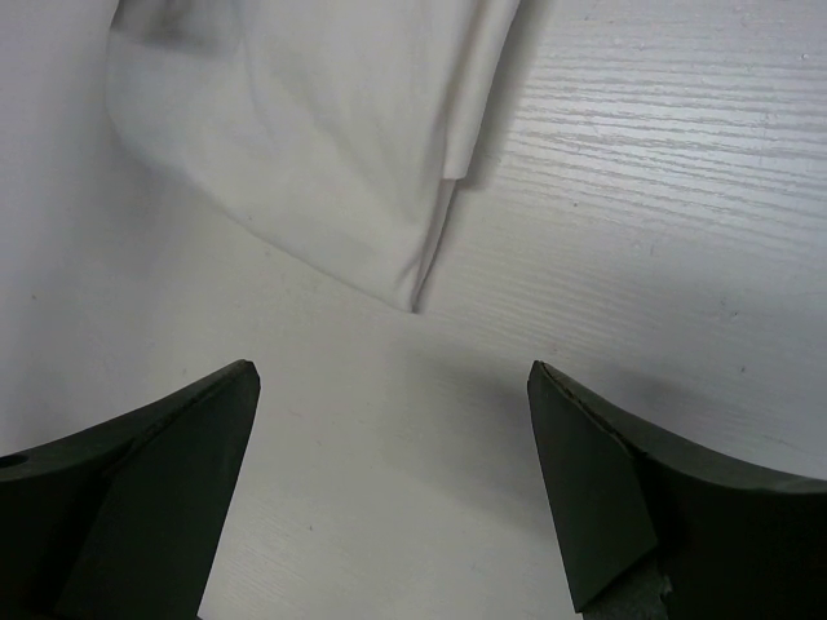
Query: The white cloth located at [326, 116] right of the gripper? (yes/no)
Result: No.
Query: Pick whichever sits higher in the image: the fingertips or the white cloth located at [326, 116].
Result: The white cloth located at [326, 116] is higher in the image.
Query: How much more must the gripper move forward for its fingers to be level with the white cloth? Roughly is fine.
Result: Around 176 millimetres to go.
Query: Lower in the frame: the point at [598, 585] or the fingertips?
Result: The point at [598, 585] is lower in the frame.
